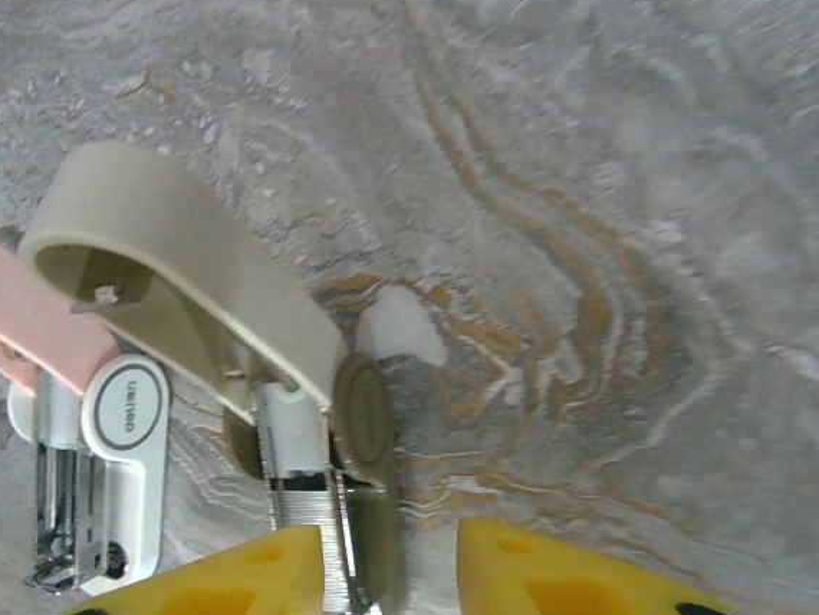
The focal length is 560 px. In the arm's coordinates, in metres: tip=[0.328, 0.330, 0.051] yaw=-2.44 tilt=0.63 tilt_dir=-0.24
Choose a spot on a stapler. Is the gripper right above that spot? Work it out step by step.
Stapler: at (128, 237)
Spot straight below the gripper: (445, 504)
Gap right in the image ≈ -0.015 m
Gap up in the image ≈ 0.046 m
Image right, in the arm's axes = (cos(yaw), sin(yaw)) = (cos(-2.44), sin(-2.44)) = (-0.764, -0.645)
Image up, in the arm's axes = (-sin(yaw), cos(yaw)) = (0.645, -0.764)
Move = gap right × image right + gap up × image up = -0.015 × (-0.764, -0.645) + 0.046 × (0.645, -0.764) = (0.041, -0.025) m
New position = tip + move = (0.328, 0.330) + (0.041, -0.025) = (0.369, 0.305) m
Length of the move = √(0.041² + (-0.025)²) = 0.048 m
Lined up (within 0.02 m)? 0.048 ≥ 0.02, so no
